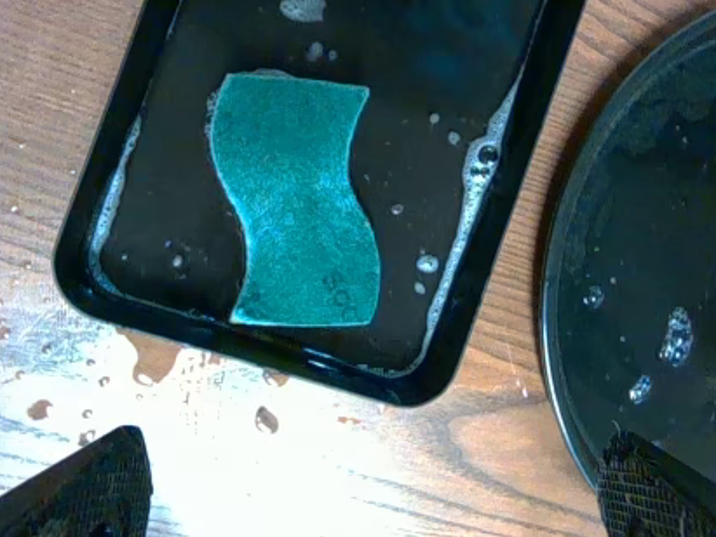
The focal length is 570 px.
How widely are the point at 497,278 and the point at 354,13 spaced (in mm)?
160

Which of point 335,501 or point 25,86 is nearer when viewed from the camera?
point 25,86

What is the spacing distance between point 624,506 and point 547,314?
0.231m

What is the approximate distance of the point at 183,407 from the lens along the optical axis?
11.32 inches

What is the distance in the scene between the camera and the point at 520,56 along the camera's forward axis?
0.303 meters

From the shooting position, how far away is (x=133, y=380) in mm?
281

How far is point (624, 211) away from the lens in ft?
1.062

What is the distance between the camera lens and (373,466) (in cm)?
31.2

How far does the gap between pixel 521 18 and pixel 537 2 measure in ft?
0.042

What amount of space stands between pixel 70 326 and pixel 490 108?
0.239 metres

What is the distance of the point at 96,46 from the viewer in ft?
0.862

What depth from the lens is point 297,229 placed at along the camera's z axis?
0.927 ft

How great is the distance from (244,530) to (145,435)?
7.4cm

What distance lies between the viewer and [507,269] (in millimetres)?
318

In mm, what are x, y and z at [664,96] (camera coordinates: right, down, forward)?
(179, -100, 321)

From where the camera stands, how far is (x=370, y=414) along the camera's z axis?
1.014 feet

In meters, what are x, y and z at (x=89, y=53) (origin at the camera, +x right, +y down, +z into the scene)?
(-0.124, -0.100, 0.263)

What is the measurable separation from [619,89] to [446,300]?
150 mm

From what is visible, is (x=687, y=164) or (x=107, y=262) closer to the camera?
(x=107, y=262)

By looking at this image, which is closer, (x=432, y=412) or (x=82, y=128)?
(x=82, y=128)

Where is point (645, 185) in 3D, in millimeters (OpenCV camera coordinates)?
(169, -49, 325)
